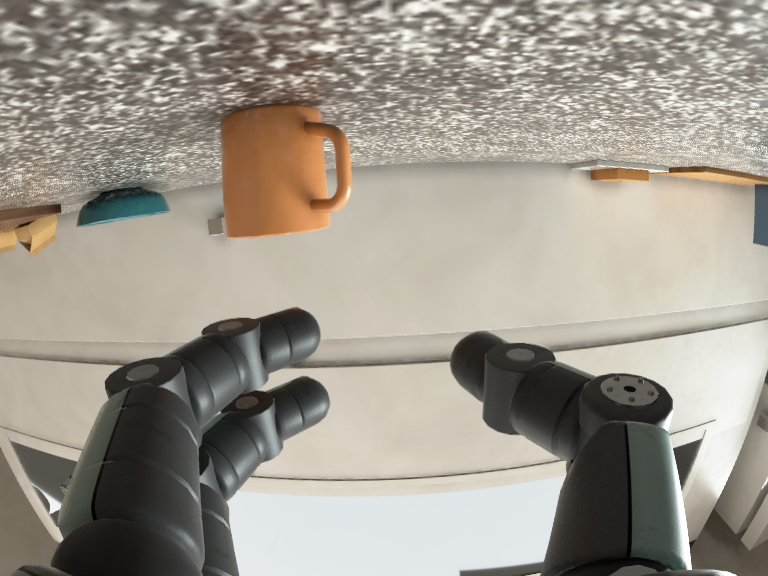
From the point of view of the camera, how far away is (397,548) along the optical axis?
1.150 m

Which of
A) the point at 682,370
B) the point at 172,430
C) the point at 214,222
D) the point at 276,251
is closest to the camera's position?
the point at 172,430

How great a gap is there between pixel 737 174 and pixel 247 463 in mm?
1073

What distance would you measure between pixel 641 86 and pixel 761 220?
1020mm

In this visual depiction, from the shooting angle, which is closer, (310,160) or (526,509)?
(310,160)

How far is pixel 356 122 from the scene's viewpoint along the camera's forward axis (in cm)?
36.1

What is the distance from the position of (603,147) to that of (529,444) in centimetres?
87.1

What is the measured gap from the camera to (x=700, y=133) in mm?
312

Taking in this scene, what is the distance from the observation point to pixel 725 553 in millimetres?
1235

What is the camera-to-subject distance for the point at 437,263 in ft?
2.994

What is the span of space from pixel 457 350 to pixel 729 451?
6.280 feet

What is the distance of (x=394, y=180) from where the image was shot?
869 mm

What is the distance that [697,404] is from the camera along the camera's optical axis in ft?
3.318

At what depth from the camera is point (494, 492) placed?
108.0 cm

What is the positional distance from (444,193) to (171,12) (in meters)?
0.813

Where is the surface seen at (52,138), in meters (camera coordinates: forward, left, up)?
(0.200, 0.255, 0.115)

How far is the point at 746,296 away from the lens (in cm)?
91.6

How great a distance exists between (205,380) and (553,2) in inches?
7.23

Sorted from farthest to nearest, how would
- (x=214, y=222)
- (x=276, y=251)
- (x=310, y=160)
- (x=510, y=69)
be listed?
1. (x=276, y=251)
2. (x=214, y=222)
3. (x=310, y=160)
4. (x=510, y=69)

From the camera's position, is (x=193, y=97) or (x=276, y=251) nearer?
(x=193, y=97)

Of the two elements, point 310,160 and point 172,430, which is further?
point 310,160

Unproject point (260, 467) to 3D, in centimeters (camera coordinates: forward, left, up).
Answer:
(106.9, 38.8, -56.4)

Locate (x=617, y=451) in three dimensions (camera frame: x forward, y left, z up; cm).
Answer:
(6.4, -4.9, -3.4)
